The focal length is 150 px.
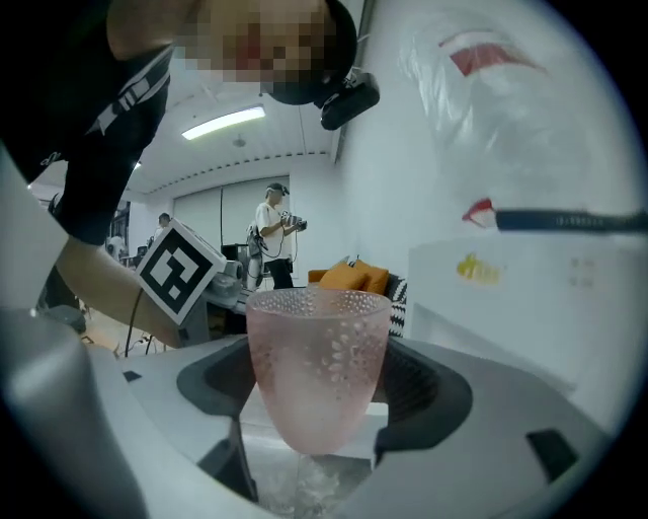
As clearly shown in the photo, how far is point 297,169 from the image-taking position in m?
2.906

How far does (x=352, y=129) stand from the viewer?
64.34 inches

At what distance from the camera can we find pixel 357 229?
6.176 ft

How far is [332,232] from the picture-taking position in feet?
9.461

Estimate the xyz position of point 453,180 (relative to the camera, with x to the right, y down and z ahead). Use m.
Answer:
(0.472, -0.296, 0.426)

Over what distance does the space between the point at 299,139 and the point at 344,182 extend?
3.966 feet

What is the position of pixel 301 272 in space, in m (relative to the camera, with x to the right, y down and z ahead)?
(-0.461, 0.213, 2.964)

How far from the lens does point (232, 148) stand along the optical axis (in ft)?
7.414

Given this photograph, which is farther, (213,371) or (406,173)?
(406,173)

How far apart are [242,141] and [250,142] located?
2.159 feet

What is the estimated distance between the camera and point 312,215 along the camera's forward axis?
2.917 meters

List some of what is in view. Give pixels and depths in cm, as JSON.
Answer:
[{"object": "cup", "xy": [317, 361], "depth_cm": 5.5}]

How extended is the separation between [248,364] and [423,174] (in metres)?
0.867

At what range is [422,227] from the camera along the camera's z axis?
66.1cm

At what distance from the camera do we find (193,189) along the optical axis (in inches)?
112.56

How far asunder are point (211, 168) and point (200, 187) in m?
0.515

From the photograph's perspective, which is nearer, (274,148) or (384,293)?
(384,293)

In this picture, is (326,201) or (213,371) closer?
(213,371)
